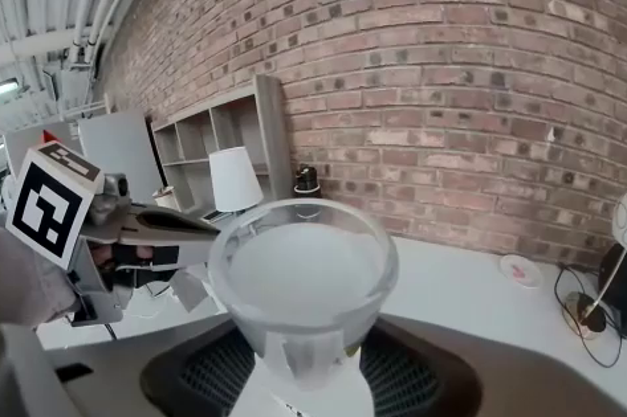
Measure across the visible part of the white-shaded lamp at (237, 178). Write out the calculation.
Real size ≈ 13.0 cm
Endpoints: (212, 184), (255, 175)
Apparent size = √((255 - 212)² + (184 - 175)²) = 44 px
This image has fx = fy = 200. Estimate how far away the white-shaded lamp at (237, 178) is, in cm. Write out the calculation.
Distance from the camera = focal length · real size / apparent size = 200 · 13.0 / 44 = 59.1 cm
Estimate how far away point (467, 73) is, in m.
0.361
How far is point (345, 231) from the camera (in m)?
0.076
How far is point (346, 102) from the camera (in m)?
0.564
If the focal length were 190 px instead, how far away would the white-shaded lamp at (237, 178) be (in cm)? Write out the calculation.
Distance from the camera = focal length · real size / apparent size = 190 · 13.0 / 44 = 56.1 cm
